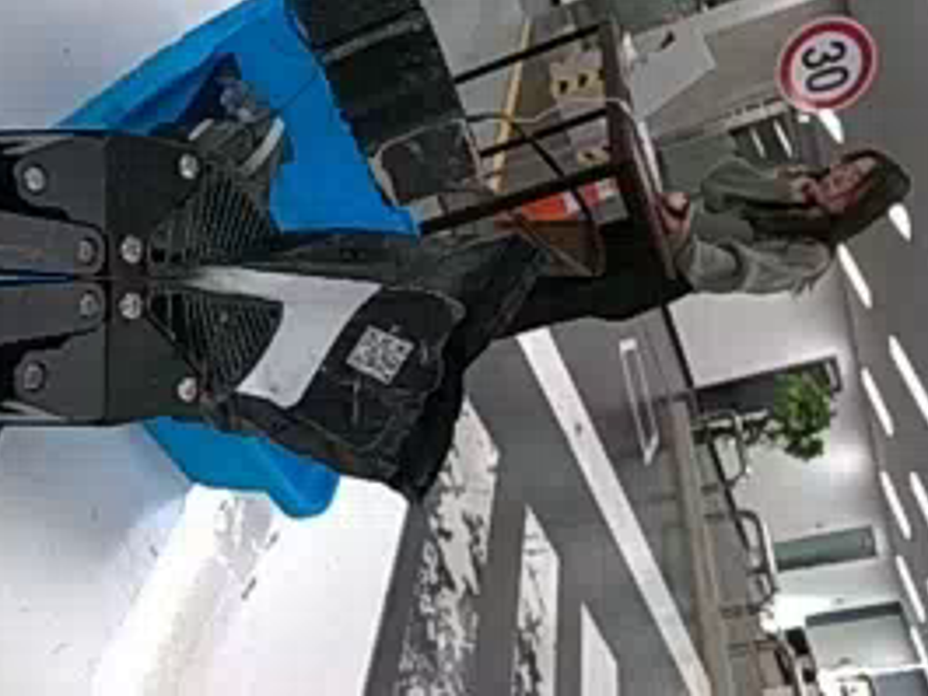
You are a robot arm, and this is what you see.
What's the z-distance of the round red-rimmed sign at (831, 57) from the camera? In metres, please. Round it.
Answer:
3.45 m.
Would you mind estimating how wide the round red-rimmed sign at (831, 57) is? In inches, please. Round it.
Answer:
Best guess: 17 in.
